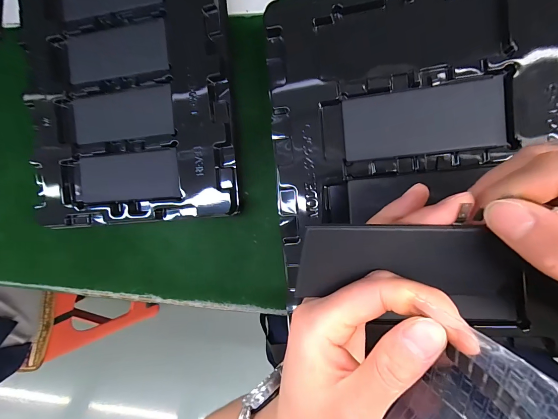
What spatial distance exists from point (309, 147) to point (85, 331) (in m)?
0.922

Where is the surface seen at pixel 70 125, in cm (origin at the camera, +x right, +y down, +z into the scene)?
(-21.6, -8.7, 30.5)

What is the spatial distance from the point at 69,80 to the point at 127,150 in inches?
3.76

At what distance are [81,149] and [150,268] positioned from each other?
14.5 centimetres

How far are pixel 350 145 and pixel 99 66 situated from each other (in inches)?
10.40

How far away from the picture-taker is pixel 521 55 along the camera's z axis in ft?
0.637

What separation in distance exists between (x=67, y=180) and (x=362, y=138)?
0.302 m

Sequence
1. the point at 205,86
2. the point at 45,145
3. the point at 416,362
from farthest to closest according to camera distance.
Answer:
the point at 45,145, the point at 205,86, the point at 416,362

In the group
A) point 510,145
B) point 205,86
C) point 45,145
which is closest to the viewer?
point 510,145

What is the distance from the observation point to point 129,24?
0.951 ft

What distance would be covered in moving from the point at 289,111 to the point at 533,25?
0.556 feet

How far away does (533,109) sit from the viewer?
19.8cm

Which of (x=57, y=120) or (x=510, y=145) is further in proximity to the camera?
(x=57, y=120)

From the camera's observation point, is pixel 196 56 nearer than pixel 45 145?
Yes

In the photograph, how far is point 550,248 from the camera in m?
0.107

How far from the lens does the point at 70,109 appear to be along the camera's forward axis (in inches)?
11.96

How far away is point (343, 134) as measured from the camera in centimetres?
22.7

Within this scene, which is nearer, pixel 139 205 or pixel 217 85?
pixel 217 85

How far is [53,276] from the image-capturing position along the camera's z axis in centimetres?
35.5

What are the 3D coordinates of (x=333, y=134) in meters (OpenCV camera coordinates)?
(0.042, -0.058, 0.227)

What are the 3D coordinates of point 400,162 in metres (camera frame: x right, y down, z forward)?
(0.092, -0.036, 0.223)

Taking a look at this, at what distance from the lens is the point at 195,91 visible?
0.897 ft

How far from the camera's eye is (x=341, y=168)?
0.228 m
